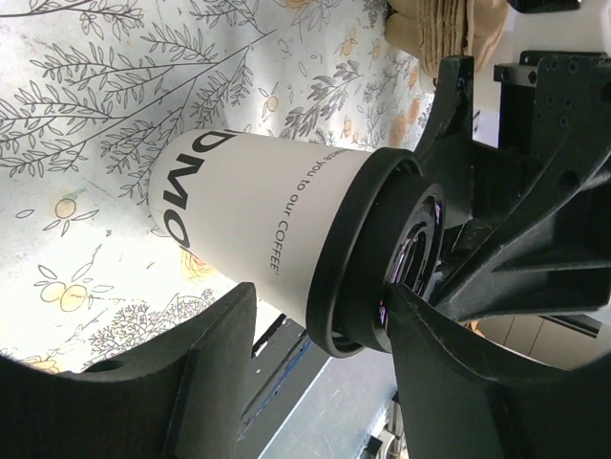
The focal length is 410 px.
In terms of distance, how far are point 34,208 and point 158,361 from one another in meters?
0.120

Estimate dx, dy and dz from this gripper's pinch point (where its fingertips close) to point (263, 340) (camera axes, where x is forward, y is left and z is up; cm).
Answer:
(18.5, 4.0, -7.0)

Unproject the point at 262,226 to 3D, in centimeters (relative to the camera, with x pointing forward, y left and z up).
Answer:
(15.3, 1.6, 0.1)

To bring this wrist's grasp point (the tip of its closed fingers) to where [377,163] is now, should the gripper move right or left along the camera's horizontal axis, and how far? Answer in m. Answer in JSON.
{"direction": "right", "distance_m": 0.019}

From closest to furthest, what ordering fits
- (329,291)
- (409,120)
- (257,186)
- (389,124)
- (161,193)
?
1. (329,291)
2. (257,186)
3. (161,193)
4. (389,124)
5. (409,120)

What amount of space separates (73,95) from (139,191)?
0.051m

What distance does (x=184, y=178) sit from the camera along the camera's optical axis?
18.4cm

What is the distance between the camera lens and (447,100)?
0.748ft

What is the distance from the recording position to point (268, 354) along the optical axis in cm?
34.6

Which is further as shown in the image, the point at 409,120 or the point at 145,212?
the point at 409,120

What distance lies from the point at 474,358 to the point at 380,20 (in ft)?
1.044

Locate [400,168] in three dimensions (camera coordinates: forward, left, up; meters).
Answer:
(0.151, -0.035, 0.022)

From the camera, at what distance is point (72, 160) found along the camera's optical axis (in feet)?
0.553

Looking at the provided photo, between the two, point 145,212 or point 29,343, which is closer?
point 29,343

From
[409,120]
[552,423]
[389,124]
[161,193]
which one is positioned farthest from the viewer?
[409,120]

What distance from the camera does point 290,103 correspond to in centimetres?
27.0

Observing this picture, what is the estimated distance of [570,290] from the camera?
7.06 inches

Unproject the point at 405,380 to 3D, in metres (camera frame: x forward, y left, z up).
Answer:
(0.113, -0.028, -0.042)

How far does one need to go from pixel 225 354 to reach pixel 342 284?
4.8cm

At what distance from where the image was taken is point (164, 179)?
0.193 meters

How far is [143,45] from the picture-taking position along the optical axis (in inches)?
6.99

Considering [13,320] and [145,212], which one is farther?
[145,212]

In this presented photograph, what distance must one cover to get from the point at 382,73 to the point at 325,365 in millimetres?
304

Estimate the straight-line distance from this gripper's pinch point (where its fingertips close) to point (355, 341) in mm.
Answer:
25

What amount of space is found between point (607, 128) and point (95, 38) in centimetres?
19.4

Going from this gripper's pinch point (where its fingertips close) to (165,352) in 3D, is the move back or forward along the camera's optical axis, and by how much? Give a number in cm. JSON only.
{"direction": "back", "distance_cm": 6.7}

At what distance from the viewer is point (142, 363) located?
74 millimetres
